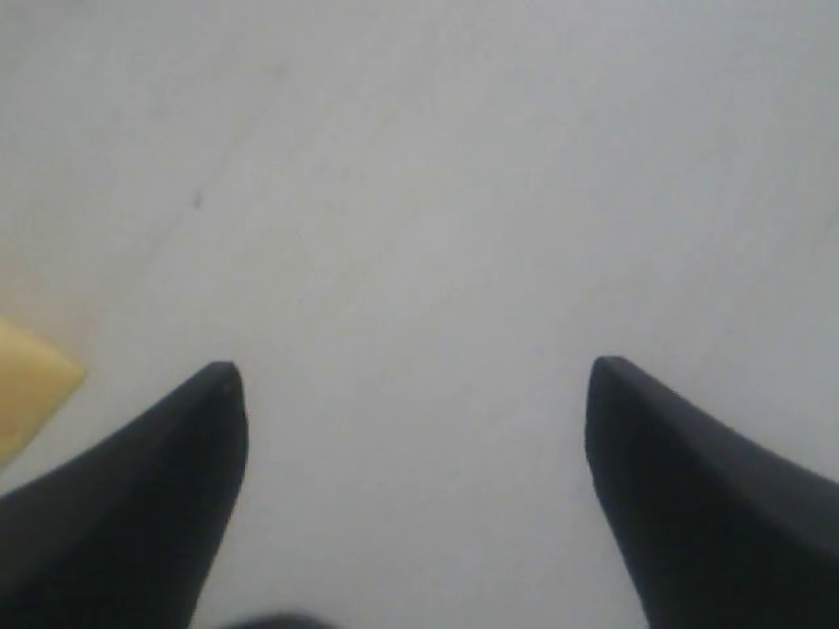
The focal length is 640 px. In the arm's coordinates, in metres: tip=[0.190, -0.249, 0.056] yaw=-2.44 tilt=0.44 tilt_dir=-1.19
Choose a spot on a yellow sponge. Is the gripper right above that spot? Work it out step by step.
Yellow sponge: pixel (28, 381)
Where the gripper would land: (386, 406)
Offset right in the picture ≈ -0.094 m
Offset up in the picture ≈ 0.009 m
Picture right, in the arm's axes = (cos(yaw), sin(yaw)) = (cos(-2.44), sin(-2.44)) = (-0.764, -0.645)
Picture up, in the arm's axes = (-sin(yaw), cos(yaw)) = (0.645, -0.764)
Move = offset right × picture right + offset up × picture up = -0.094 × (-0.764, -0.645) + 0.009 × (0.645, -0.764) = (0.078, 0.054) m
New position = tip + move = (0.190, -0.249) + (0.078, 0.054) = (0.268, -0.195) m
Length of the move = √(0.078² + 0.054²) = 0.095 m
Lined up (within 0.02 m)? 0.095 ≥ 0.02, so no
